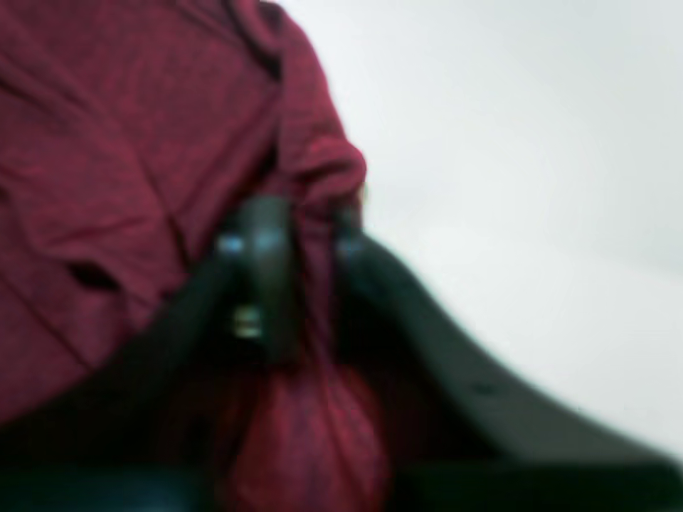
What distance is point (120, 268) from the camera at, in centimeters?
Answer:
About 10.2 cm.
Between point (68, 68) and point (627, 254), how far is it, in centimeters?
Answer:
17.3 cm or so.
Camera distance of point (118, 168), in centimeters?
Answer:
Close to 10.3 cm.
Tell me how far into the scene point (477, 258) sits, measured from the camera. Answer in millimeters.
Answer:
The depth is 120 mm.
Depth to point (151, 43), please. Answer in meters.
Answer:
It's about 0.103 m away.
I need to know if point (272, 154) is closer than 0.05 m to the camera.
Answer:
no
